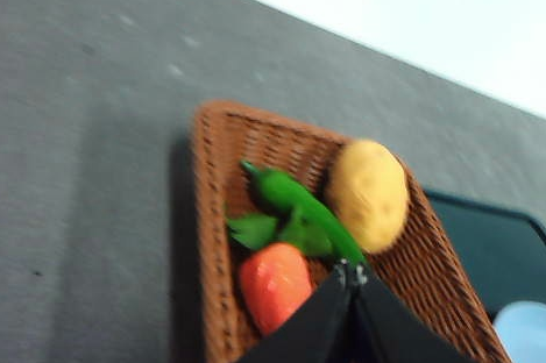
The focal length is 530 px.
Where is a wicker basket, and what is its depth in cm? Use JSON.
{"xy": [422, 270], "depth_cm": 39.8}
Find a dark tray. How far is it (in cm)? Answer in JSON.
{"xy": [512, 260], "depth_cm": 56.2}
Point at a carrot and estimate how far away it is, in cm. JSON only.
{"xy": [275, 277], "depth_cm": 30.9}
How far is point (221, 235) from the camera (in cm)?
28.5
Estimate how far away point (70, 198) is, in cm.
33.0
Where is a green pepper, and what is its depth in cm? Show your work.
Location: (275, 186)
Edges: (241, 161), (363, 256)
Apparent size = sqrt((363 - 241)^2 + (256 - 161)^2) = 155 px
Actual size: about 11.8 cm
Distance from the camera = focal length * actual size / apparent size = 530 * 11.8 / 155 = 40.3 cm
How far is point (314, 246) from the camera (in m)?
0.372
